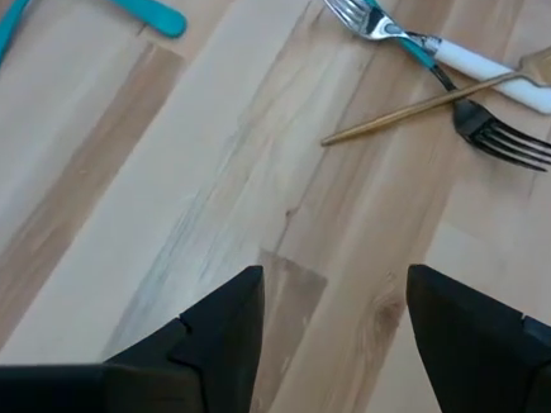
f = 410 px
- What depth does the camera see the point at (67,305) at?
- 21.3 centimeters or so.
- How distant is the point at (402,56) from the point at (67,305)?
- About 24.3 centimeters, straight-line.
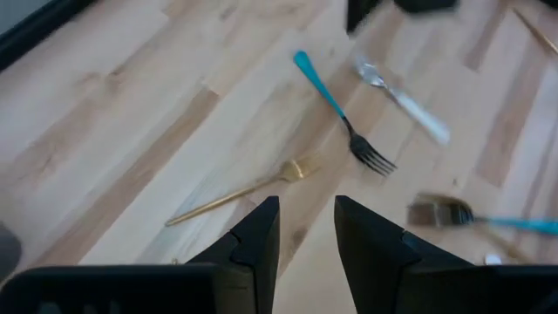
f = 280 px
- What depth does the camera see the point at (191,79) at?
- 35.5 centimeters or so.
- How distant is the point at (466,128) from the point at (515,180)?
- About 8.8 centimeters, straight-line.
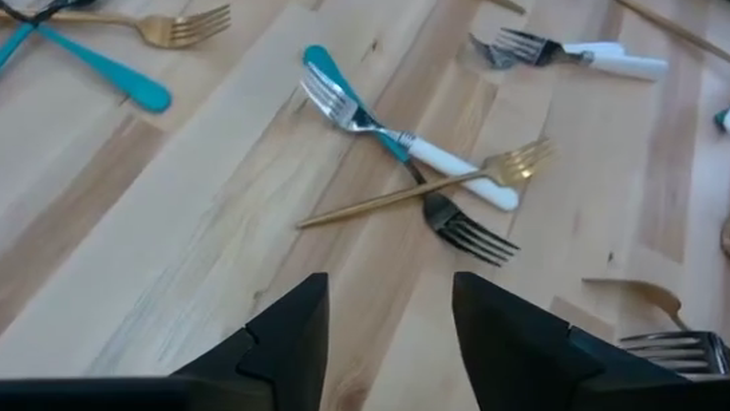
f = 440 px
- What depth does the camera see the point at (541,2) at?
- 41.4 centimeters or so.
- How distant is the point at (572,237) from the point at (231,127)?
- About 24.5 centimeters, straight-line.
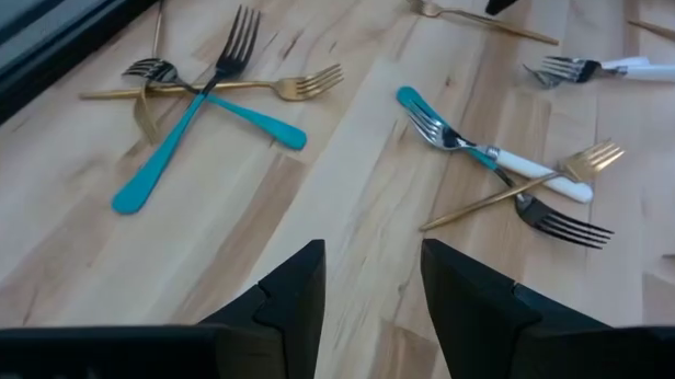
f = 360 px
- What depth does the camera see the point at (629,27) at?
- 42.3 centimeters or so.
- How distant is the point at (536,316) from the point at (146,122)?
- About 30.3 centimeters, straight-line.
